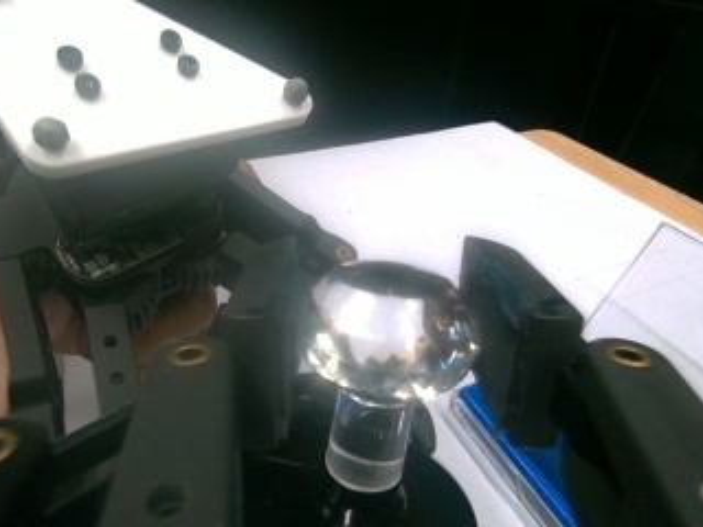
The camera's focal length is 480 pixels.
<question>Is the point at (x=132, y=62) at a shallower depth than the point at (x=530, y=462)?</question>
<answer>Yes.</answer>
<question>Is the point at (x=561, y=82) at a shallower depth than the point at (x=420, y=262)?</question>
<answer>No.</answer>
<question>Is the point at (x=275, y=345) at a shallower depth than the point at (x=128, y=365)?</question>
<answer>Yes.</answer>
<question>300 cm: is the point at (x=499, y=75) farther than that from the camera?</question>
<answer>No.</answer>
